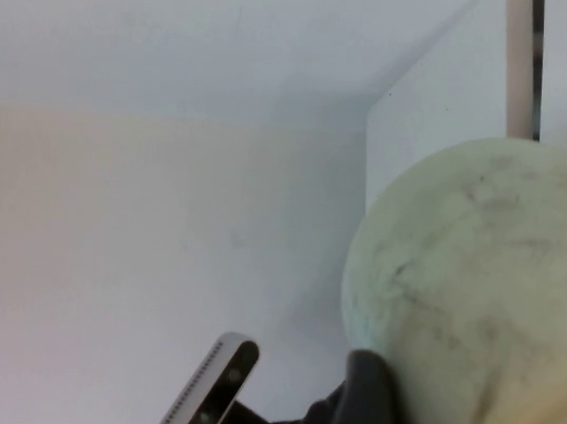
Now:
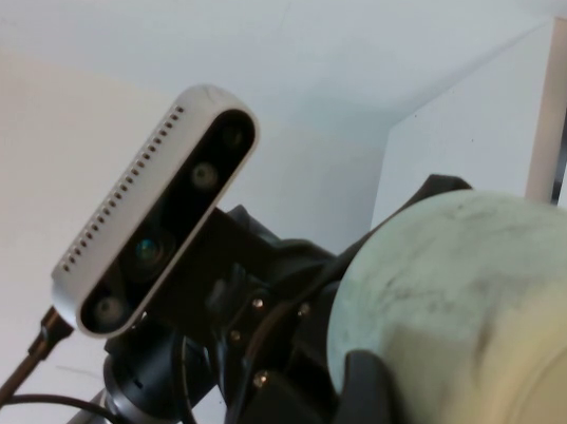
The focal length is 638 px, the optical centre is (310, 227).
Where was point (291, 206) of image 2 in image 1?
[285, 204]
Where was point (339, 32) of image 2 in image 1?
[297, 25]
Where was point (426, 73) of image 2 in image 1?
[391, 50]
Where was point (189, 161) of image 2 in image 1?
moved
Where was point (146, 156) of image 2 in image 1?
moved
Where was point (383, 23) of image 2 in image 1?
[338, 9]
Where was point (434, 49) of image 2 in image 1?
[394, 25]
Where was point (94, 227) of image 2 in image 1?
moved
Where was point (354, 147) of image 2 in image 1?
[336, 135]
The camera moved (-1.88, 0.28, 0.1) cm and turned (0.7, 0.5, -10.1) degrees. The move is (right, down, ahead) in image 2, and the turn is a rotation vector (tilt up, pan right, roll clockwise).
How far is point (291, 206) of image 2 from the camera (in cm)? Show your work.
Same point in image 1: (285, 204)
Lens distortion: small
Without the rotation = (285, 204) rotated by (-0.7, -0.5, 10.1) degrees = (283, 207)
Shift in x = 283 - 291 = -8 px, too small to triangulate
Depth ≈ 150.4 cm
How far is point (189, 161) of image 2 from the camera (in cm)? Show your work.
Same point in image 1: it moved, so can't triangulate
Depth ≈ 21.6 cm
